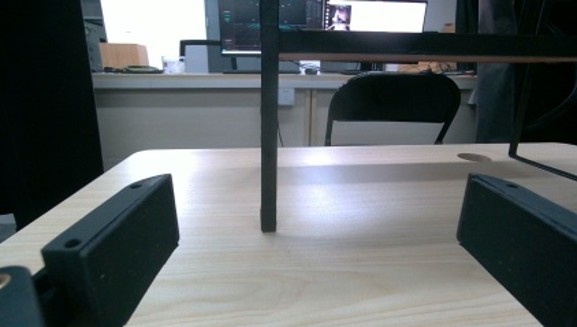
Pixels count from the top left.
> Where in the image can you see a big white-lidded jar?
can't see any big white-lidded jar
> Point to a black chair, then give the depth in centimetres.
397,111, 100 centimeters
